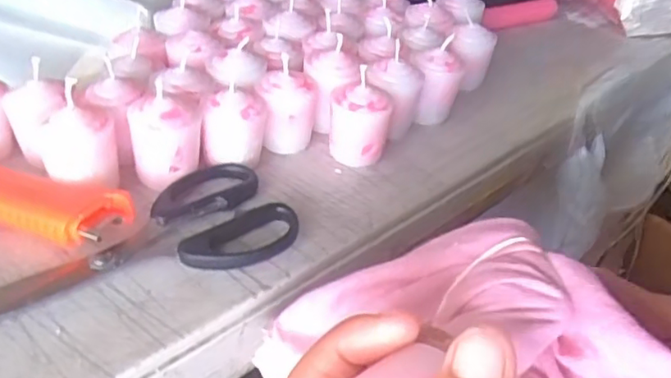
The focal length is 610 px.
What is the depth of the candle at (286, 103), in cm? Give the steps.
Endpoints: (281, 53), (297, 153)
Real size ≈ 6.2 cm
Size in pixels = √((297 − 281)² + (153 − 53)²) = 101 px
Distance = focal length × real size ÷ size in pixels = 610 × 6.2 ÷ 101 = 37.4 cm
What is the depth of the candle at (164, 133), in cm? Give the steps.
Endpoints: (161, 76), (161, 190)
Real size ≈ 6.3 cm
Size in pixels = 190 − 76 = 114 px
Distance = focal length × real size ÷ size in pixels = 610 × 6.3 ÷ 114 = 33.7 cm
